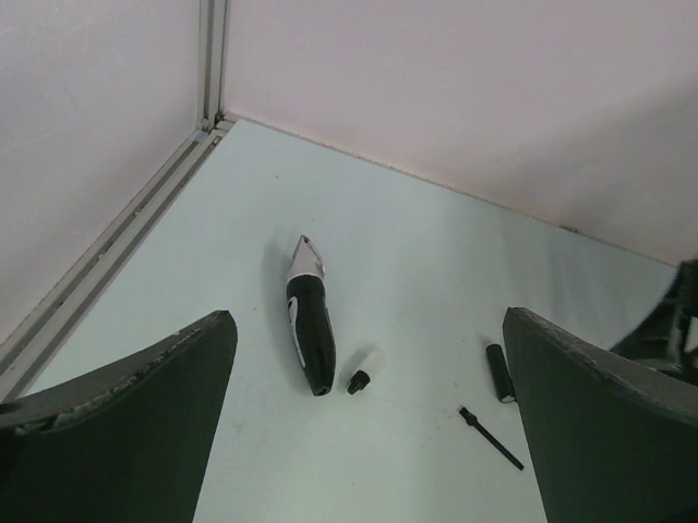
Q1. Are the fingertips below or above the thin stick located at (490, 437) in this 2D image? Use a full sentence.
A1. In the 2D image, the fingertips are above the thin stick located at (490, 437).

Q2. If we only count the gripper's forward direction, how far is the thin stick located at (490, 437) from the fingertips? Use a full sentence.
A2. For the fingertips to be even with the thin stick located at (490, 437), the arm must advance 86 mm.

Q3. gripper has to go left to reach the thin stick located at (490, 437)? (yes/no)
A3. no

